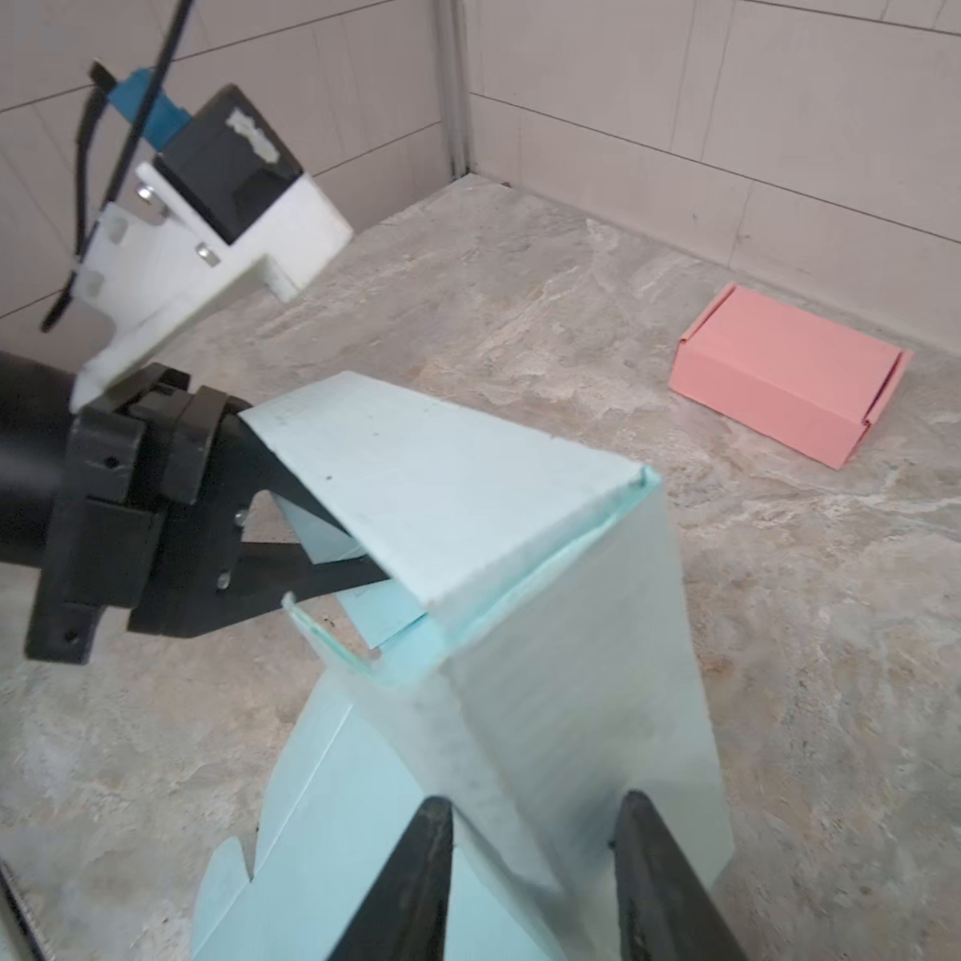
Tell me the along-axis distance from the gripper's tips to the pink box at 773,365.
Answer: About 363 mm.
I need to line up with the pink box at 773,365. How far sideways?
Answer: About 201 mm to the right, I think.
